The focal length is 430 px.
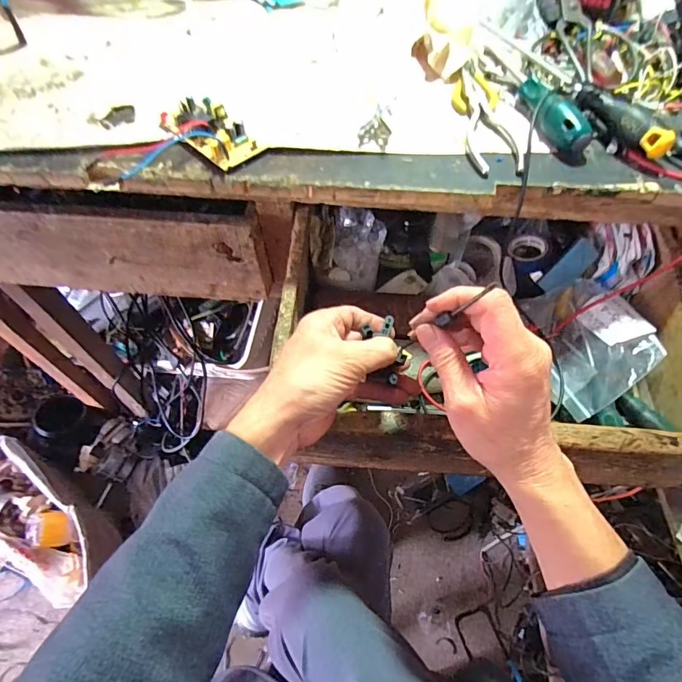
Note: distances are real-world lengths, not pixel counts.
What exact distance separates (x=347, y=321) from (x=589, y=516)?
0.222 meters

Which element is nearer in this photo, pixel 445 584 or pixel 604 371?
pixel 604 371

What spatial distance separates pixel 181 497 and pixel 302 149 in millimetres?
306

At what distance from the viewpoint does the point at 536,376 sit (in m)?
0.267

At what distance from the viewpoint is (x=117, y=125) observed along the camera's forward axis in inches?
16.24

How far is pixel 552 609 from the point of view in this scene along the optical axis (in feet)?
0.965

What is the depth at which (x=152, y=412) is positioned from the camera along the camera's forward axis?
101.3 cm

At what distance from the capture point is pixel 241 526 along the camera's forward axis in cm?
27.8

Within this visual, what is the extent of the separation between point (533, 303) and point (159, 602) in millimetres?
452

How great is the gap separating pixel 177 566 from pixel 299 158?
0.330 m

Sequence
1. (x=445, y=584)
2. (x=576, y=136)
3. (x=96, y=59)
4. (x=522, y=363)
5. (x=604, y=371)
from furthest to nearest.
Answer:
(x=445, y=584)
(x=96, y=59)
(x=604, y=371)
(x=576, y=136)
(x=522, y=363)

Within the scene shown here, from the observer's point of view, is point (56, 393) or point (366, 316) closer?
point (366, 316)

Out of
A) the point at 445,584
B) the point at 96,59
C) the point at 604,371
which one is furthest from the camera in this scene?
the point at 445,584

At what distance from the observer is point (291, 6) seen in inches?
21.35

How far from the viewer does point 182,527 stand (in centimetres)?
26.0

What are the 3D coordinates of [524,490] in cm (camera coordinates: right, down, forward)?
(12.3, 10.0, 28.8)

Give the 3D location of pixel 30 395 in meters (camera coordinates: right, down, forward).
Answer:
(-0.789, 0.139, 1.095)

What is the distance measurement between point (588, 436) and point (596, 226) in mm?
289

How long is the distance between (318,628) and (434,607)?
628 mm

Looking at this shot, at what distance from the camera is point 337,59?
1.555 ft

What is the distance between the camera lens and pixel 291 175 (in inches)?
14.70

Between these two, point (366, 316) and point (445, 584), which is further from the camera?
point (445, 584)

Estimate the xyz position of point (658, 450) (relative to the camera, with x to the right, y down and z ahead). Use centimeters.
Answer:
(25.1, 8.6, 34.0)
